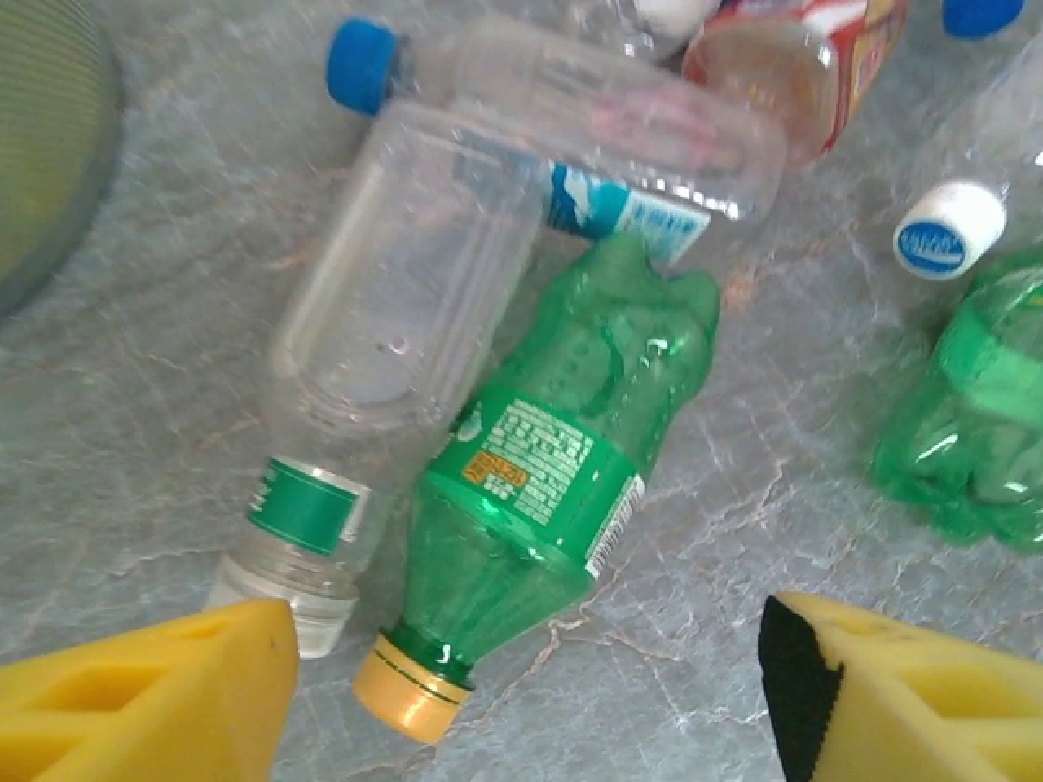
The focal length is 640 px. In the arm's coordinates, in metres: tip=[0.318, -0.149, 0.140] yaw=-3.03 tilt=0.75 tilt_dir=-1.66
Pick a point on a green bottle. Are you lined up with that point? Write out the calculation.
Green bottle: pixel (553, 473)
Spot straight below the gripper: (470, 605)
Offset right in the image: about 0.020 m
Offset up in the image: about 0.034 m
Image right, in the arm's axes = (cos(yaw), sin(yaw)) = (cos(-3.03), sin(-3.03)) = (-0.994, -0.111)
Image up, in the arm's axes = (-sin(yaw), cos(yaw)) = (0.111, -0.994)
Move = offset right * image right + offset up * image up = 0.020 * (-0.994, -0.111) + 0.034 * (0.111, -0.994) = (-0.016, -0.036) m
New position = tip + move = (0.318, -0.149) + (-0.016, -0.036) = (0.302, -0.185) m
Length of the move = sqrt((-0.016)^2 + (-0.036)^2) = 0.039 m
Lined up (within 0.02 m)? 0.039 >= 0.02, so no
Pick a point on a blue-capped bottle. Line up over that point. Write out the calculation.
Blue-capped bottle: pixel (553, 131)
Spot straight below the gripper: (470, 605)
Offset right in the image: about 0.026 m
Offset up in the image: about 0.149 m
Image right, in the arm's axes = (cos(yaw), sin(yaw)) = (cos(-3.03), sin(-3.03)) = (-0.994, -0.111)
Image up, in the arm's axes = (-sin(yaw), cos(yaw)) = (0.111, -0.994)
Move = offset right * image right + offset up * image up = 0.026 * (-0.994, -0.111) + 0.149 * (0.111, -0.994) = (-0.009, -0.151) m
New position = tip + move = (0.318, -0.149) + (-0.009, -0.151) = (0.309, -0.300) m
Length of the move = sqrt((-0.009)^2 + (-0.151)^2) = 0.151 m
Lined up before moving (within 0.02 m)? 0.151 >= 0.02, so no
